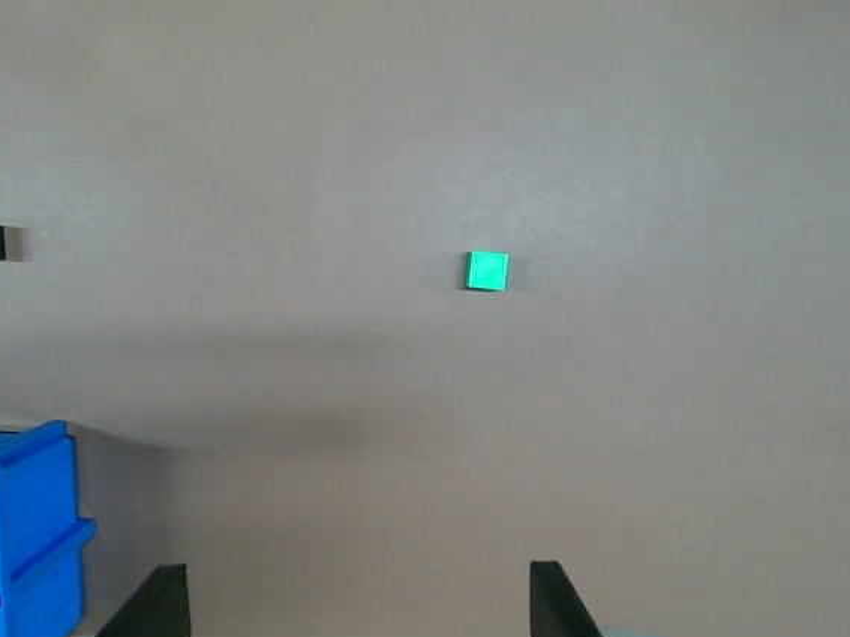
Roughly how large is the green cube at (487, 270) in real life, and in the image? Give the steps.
True span ≈ 3.7 cm
Edge pixels: (485, 290), (489, 253)
Span in pixels = sqrt((489 - 485)^2 + (290 - 253)^2) = 37 px
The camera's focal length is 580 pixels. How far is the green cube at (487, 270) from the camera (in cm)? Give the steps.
Distance from the camera = focal length * true span / span in pixels = 580 * 3.7 / 37 = 58.0 cm
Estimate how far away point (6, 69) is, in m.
0.582
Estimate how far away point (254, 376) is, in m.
0.625
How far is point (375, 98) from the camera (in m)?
0.568
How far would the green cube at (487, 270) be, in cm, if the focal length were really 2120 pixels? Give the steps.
Distance from the camera = focal length * true span / span in pixels = 2120 * 3.7 / 37 = 212.0 cm
